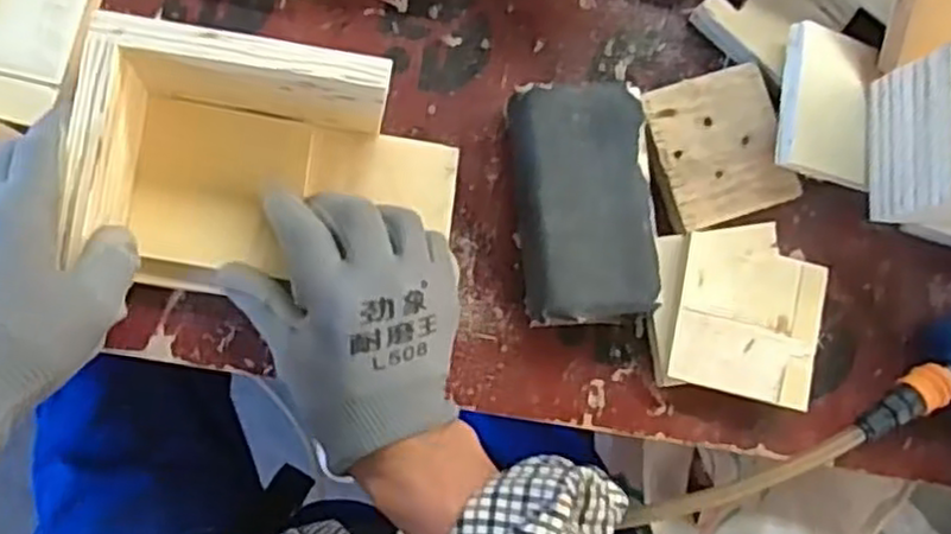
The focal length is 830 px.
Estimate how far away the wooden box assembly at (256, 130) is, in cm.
43.1
